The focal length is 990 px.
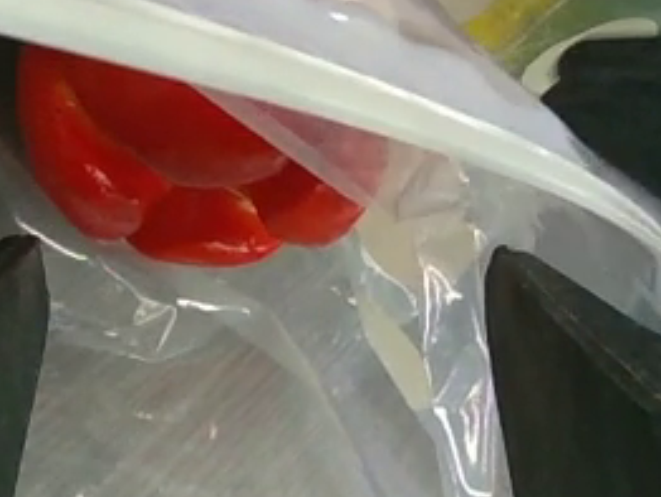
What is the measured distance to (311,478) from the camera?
257mm

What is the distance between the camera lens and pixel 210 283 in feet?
0.711

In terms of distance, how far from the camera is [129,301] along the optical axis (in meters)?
0.196

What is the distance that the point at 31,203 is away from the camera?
0.173m

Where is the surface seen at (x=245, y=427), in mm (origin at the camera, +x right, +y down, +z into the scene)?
(-20, 41, 232)

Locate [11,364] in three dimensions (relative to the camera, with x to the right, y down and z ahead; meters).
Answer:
(-0.041, 0.015, 0.128)

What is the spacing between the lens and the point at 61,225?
7.06 inches

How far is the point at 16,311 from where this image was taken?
130 millimetres

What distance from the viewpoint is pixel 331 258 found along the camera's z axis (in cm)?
25.4

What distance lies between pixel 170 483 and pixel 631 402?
13.9 cm

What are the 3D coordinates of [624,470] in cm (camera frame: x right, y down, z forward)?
(2.7, 2.0, 9.3)

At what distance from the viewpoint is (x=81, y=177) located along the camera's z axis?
0.492ft

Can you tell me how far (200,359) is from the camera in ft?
0.708
